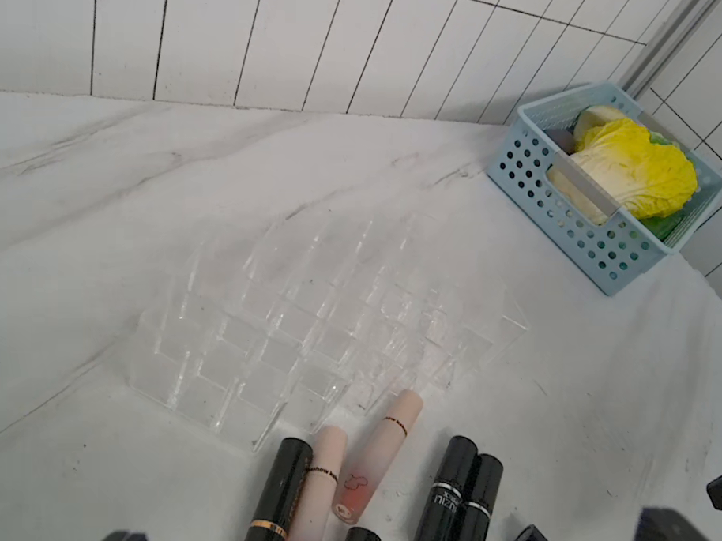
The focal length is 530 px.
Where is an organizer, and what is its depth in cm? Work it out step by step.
Position in the image: (312, 317)
Edge pixels: (293, 218), (341, 406)
Apparent size = sqrt((341 - 293)^2 + (406 - 218)^2) = 194 px
Physical size ≈ 15.2 cm
Distance = focal length * physical size / apparent size = 530 * 15.2 / 194 = 41.5 cm
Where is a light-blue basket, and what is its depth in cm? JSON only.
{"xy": [612, 249], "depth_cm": 53.1}
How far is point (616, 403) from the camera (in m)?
0.47
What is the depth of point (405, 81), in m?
0.61
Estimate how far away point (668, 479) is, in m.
0.44
